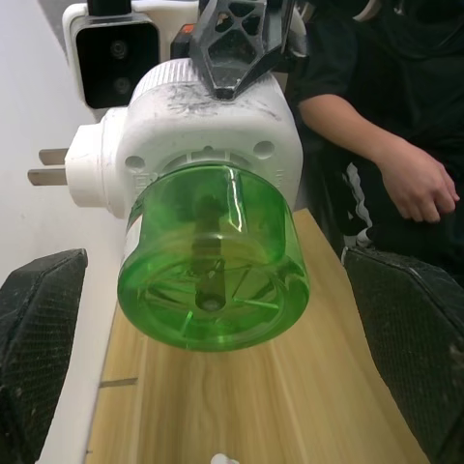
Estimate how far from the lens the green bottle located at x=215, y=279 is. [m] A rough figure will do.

0.09 meters

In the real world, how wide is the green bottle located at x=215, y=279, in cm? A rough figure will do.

4 centimeters

